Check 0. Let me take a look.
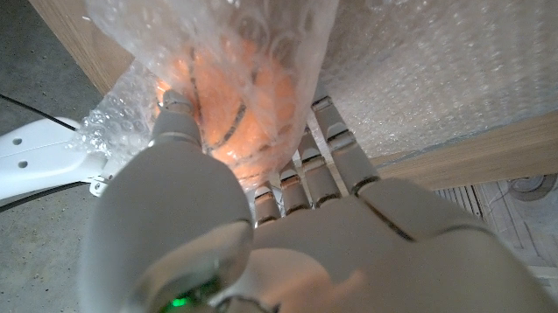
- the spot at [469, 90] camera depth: 16.9 centimetres
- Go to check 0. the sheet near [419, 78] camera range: 16.3 centimetres
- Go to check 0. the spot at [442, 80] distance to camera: 16.4 centimetres
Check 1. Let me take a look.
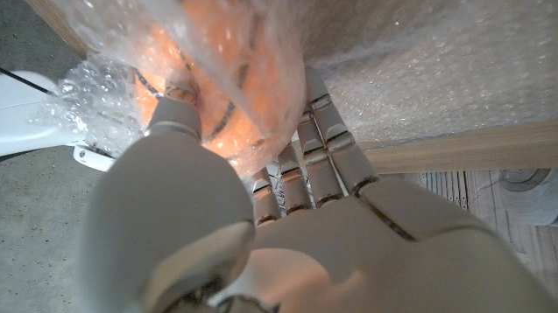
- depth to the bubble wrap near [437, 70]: 13.7 centimetres
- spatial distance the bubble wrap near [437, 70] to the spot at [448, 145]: 15.6 centimetres
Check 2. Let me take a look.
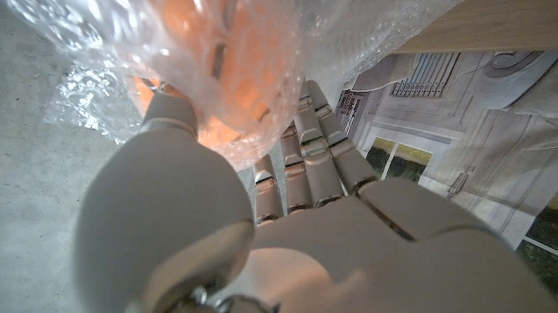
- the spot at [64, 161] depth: 56.9 centimetres
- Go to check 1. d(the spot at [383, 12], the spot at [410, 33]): 2.2 centimetres
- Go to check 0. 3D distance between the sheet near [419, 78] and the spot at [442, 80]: 1.9 centimetres
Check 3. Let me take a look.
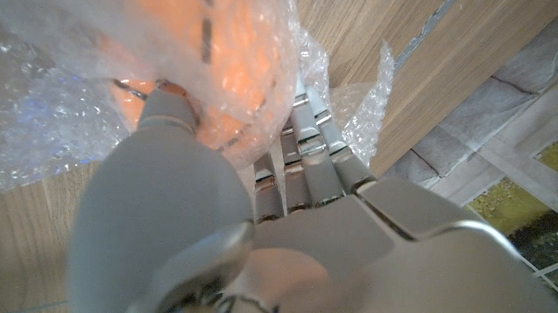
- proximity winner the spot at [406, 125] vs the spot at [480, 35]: the spot at [480, 35]
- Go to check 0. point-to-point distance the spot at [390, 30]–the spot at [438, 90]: 8.0 centimetres
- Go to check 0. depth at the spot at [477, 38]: 13.1 centimetres
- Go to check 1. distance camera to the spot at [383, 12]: 10.6 centimetres
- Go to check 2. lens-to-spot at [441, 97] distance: 48.1 centimetres
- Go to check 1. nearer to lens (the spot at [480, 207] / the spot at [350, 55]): the spot at [350, 55]
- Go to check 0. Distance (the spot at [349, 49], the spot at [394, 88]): 6.1 centimetres
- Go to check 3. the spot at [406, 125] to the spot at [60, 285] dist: 60.8 centimetres
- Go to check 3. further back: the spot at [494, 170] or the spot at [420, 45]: the spot at [494, 170]
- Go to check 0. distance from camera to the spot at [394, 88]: 17.5 centimetres
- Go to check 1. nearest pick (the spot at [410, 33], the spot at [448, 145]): the spot at [410, 33]
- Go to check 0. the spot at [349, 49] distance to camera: 14.6 centimetres
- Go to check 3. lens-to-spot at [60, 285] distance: 27.6 centimetres
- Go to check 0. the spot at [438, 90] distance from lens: 17.3 centimetres
